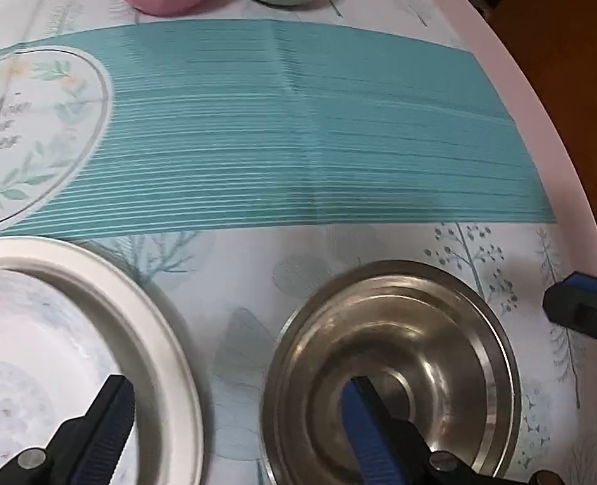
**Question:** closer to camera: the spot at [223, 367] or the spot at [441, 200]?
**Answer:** spot at [223, 367]

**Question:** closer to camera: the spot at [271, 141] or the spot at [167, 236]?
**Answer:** spot at [167, 236]

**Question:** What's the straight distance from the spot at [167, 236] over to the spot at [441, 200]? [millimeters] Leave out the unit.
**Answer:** 204

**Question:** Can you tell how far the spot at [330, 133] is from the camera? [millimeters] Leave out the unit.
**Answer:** 291

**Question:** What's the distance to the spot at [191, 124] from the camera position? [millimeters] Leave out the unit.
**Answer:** 267

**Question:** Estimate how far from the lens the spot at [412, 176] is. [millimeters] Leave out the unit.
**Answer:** 293

